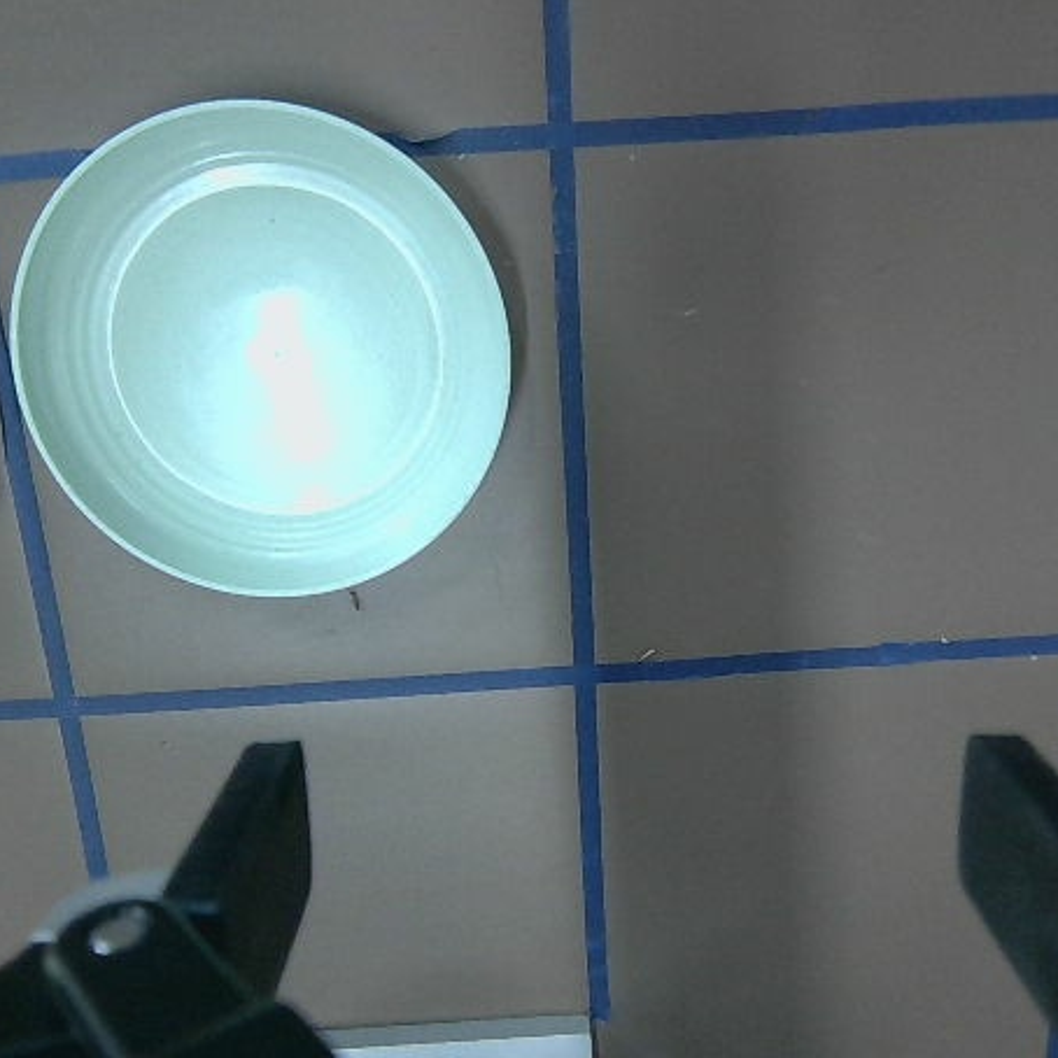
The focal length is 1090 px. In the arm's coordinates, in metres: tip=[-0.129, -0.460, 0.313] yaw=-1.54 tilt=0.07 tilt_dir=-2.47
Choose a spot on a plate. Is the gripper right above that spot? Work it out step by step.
Plate: pixel (259, 334)
Where the gripper would land: (564, 391)
Offset right in the image ~ -0.125 m
Offset up in the image ~ 0.029 m
Image right, in the arm's axes = (cos(yaw), sin(yaw)) = (cos(-1.54), sin(-1.54)) = (0.031, -1.000)
Image up, in the arm's axes = (-sin(yaw), cos(yaw)) = (1.000, 0.031)
Move = offset right * image right + offset up * image up = -0.125 * (0.031, -1.000) + 0.029 * (1.000, 0.031) = (0.025, 0.126) m
Goal = tip + move = (-0.129, -0.460) + (0.025, 0.126) = (-0.104, -0.334) m
Distance to move = sqrt(0.025**2 + 0.126**2) = 0.128 m
Lined up (within 0.02 m)? 0.128 >= 0.02, so no
